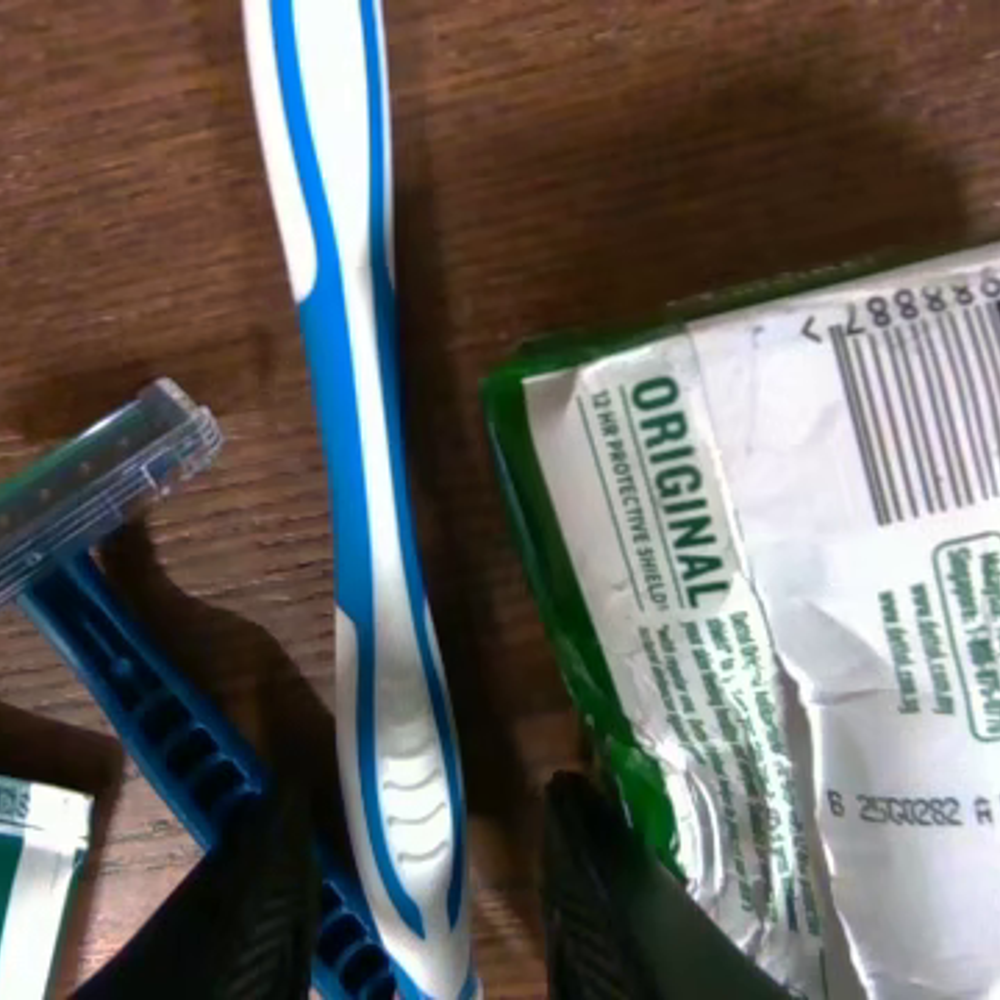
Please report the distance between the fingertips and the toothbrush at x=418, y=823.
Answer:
0.003 m.
